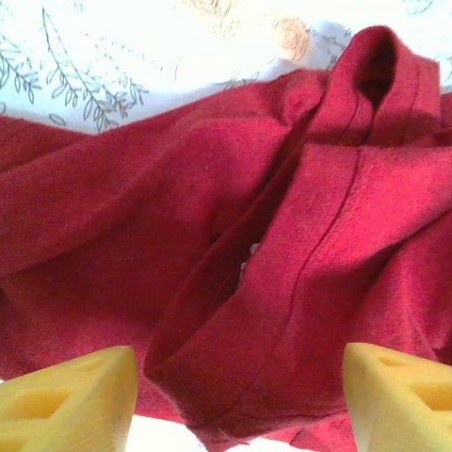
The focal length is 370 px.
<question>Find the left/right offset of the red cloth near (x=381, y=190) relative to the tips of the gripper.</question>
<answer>Right by 5.0 cm.</answer>
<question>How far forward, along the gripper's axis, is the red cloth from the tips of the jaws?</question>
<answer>5.2 cm.</answer>
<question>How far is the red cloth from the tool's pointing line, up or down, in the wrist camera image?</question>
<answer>Up by 2.7 cm.</answer>
